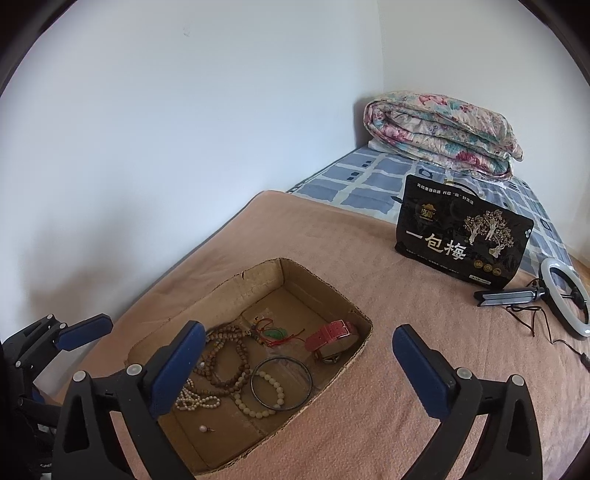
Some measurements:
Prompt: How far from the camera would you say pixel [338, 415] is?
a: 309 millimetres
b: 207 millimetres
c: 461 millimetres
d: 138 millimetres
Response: b

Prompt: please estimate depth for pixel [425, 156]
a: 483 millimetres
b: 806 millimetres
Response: b

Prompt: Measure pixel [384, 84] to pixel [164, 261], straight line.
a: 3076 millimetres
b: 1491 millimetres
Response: b

